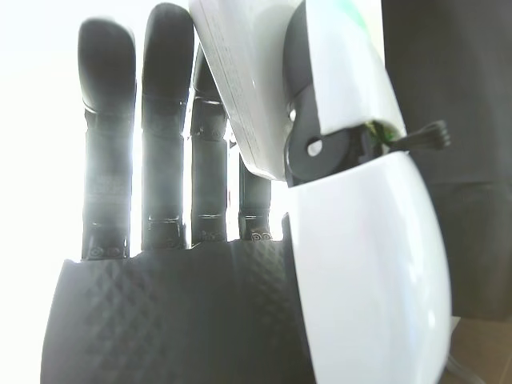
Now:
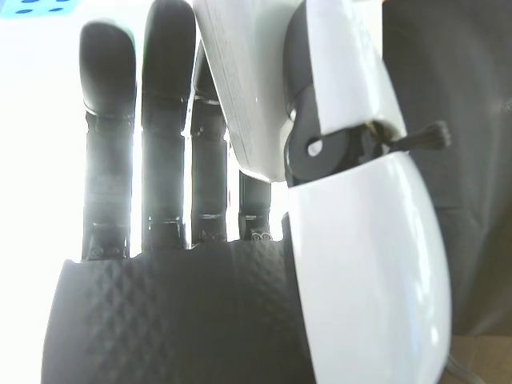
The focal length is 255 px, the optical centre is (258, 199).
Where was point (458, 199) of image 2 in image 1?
[493, 173]
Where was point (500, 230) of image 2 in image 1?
out of view
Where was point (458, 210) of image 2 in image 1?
[495, 184]
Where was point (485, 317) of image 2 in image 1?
out of view
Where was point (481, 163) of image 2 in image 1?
out of view
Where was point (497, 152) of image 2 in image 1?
out of view
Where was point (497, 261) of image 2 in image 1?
out of view
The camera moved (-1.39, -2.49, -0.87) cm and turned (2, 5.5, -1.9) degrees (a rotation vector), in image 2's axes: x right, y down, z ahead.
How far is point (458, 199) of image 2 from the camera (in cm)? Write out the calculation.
Match in image 1: (493, 173)
Lens distortion: too large to triangulate
Depth ≈ 65.3 cm
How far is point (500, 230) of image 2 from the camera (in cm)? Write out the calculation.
Match in image 1: out of view, so can't triangulate
Depth ≈ 64.1 cm
